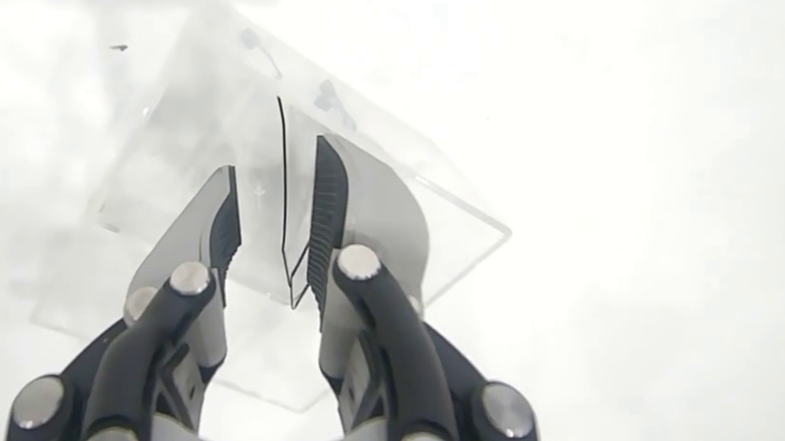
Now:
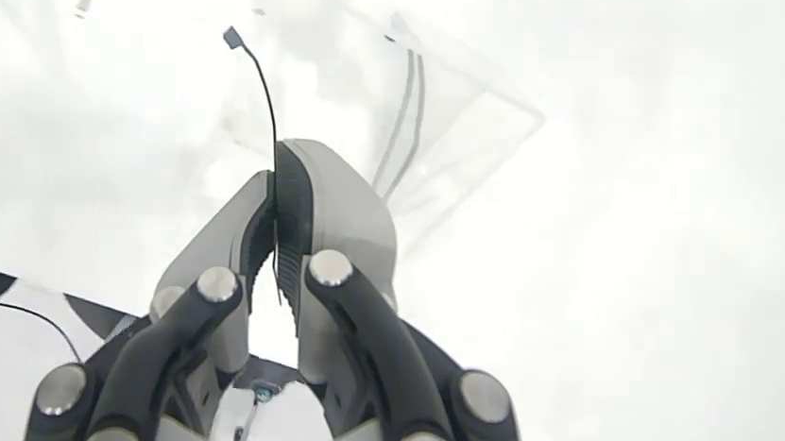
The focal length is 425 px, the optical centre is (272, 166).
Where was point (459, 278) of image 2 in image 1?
hidden
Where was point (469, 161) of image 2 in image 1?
hidden
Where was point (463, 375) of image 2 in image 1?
on the gripper
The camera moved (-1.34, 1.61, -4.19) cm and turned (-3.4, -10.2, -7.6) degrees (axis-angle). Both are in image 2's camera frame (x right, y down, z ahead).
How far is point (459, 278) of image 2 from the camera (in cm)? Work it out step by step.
Match in image 1: hidden, so can't triangulate
Estimated depth ≈ 22.5 cm
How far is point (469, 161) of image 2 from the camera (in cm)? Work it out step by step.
Match in image 1: hidden, so can't triangulate
Estimated depth ≈ 18.7 cm
